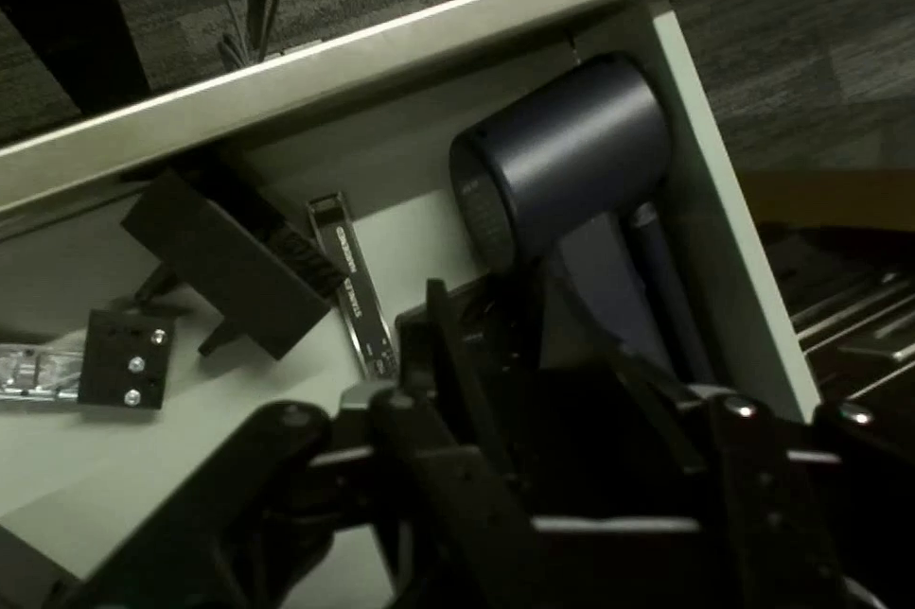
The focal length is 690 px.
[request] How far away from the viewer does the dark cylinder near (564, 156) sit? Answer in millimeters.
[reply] 260 mm
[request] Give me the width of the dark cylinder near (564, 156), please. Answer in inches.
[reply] 2.1 in
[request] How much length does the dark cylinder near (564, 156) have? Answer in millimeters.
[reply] 87 mm
